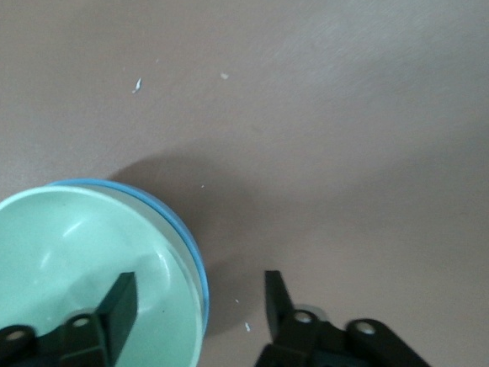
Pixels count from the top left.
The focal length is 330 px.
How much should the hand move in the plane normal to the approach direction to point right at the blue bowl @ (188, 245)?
left: 6 mm and up: 19 mm

